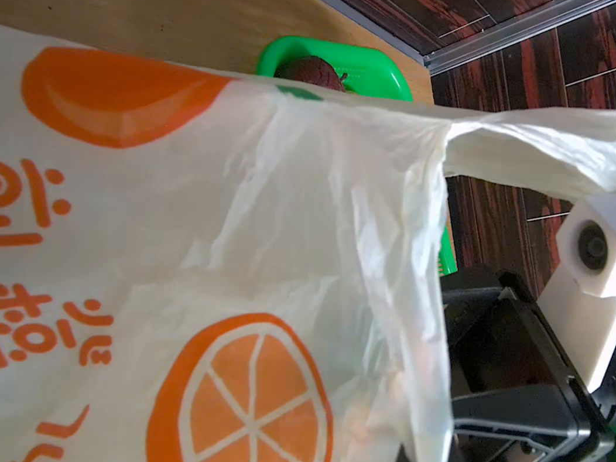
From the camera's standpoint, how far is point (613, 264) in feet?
0.396

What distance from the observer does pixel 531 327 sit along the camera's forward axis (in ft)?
0.564

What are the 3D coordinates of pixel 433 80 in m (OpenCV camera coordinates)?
(0.280, -0.315, 0.839)

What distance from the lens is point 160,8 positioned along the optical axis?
1.375ft

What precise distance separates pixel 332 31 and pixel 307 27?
54 mm

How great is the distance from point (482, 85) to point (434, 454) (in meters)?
0.829

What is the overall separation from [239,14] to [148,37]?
11.5 cm

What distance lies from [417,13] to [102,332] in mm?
695

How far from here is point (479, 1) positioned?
628 mm

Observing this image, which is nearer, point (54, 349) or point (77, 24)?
point (54, 349)

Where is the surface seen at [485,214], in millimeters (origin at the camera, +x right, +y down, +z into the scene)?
(369, -32, 756)

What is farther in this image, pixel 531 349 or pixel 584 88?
pixel 584 88

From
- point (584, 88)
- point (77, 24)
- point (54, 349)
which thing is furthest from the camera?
point (584, 88)

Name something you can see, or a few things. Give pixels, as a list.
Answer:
- green mesh basket (332,50)

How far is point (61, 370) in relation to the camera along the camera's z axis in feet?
0.495

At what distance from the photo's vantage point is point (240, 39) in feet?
1.552

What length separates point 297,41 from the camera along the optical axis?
1.266 feet

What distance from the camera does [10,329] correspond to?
0.153 metres
